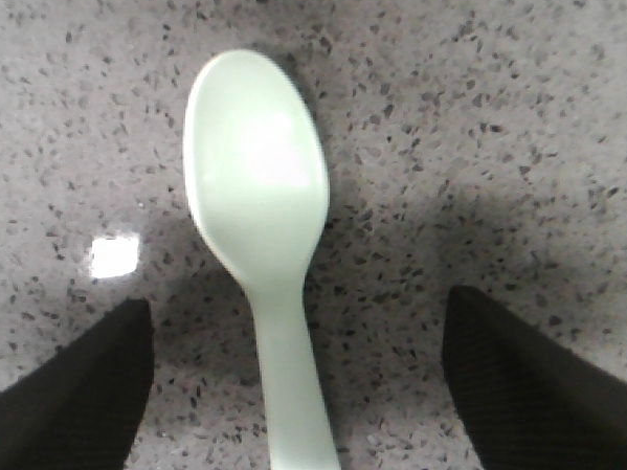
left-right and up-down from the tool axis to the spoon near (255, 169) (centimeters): 0.9 left and 3.5 up
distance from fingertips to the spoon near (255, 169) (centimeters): 3.8
